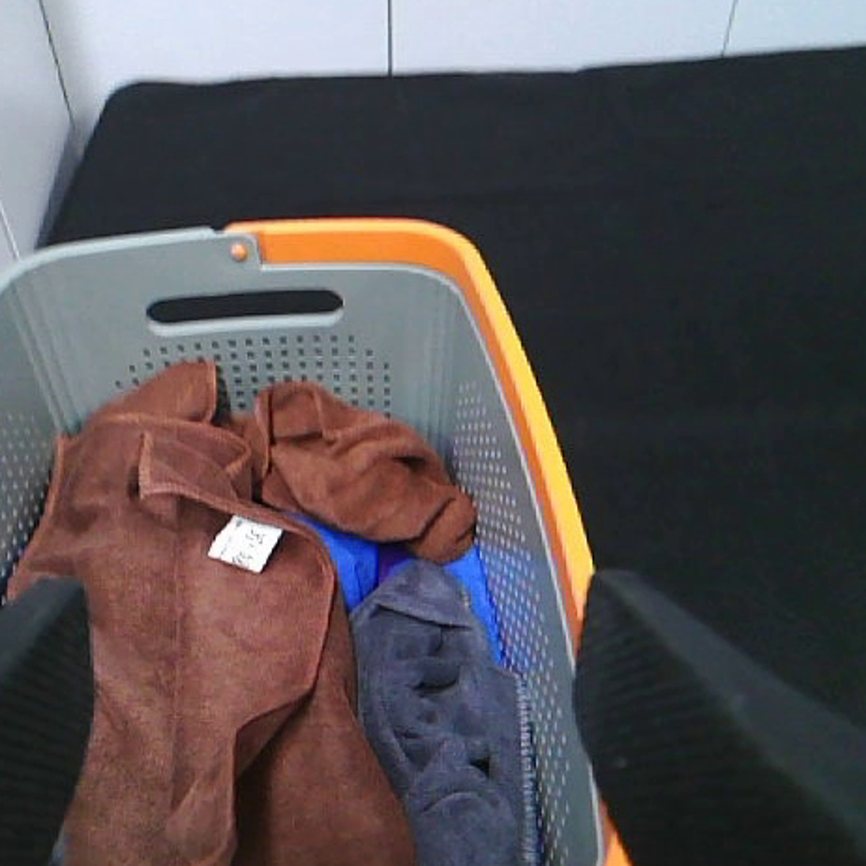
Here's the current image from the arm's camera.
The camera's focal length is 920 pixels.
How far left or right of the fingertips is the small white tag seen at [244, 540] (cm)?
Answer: left 3.8 centimeters
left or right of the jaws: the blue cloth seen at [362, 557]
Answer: right
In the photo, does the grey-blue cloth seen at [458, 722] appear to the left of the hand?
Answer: no
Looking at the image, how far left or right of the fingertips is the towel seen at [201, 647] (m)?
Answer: left 0.054 meters
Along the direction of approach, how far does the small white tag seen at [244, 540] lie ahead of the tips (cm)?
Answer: about 29.9 centimeters
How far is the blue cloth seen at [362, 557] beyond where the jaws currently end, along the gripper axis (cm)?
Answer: about 34.6 centimeters
